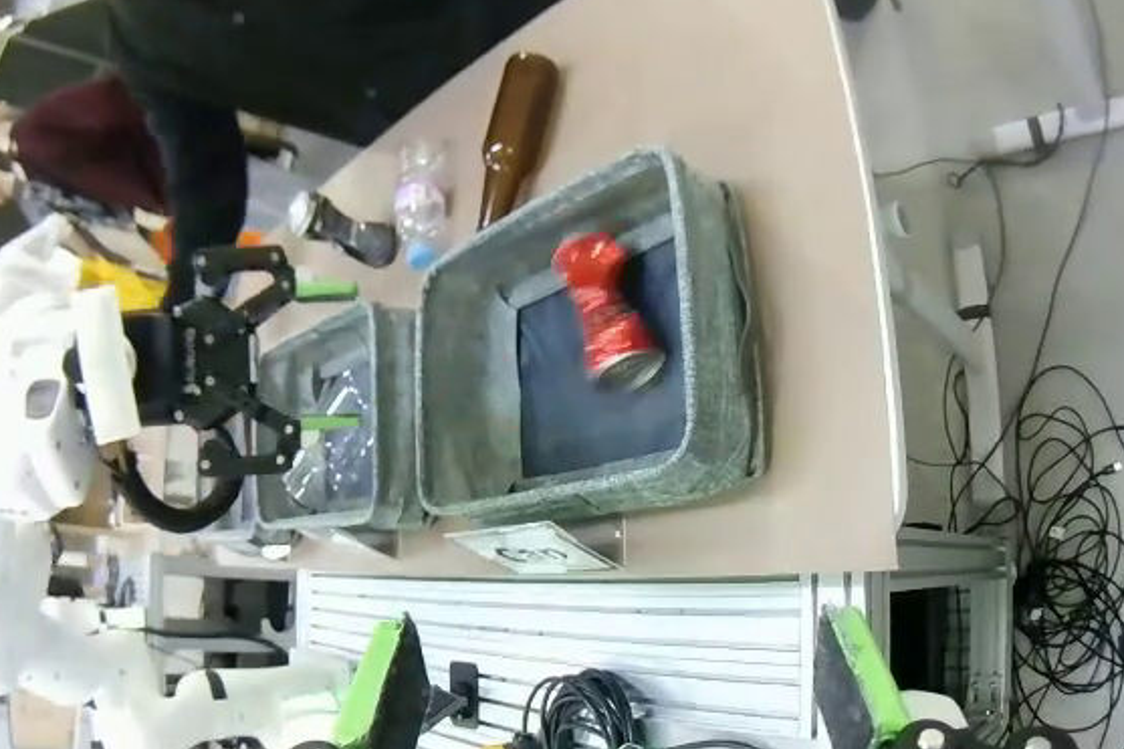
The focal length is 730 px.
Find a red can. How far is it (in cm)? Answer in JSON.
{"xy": [624, 356], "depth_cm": 51.0}
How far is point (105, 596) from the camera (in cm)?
254.0
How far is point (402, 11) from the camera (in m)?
0.768
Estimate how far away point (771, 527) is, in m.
0.458
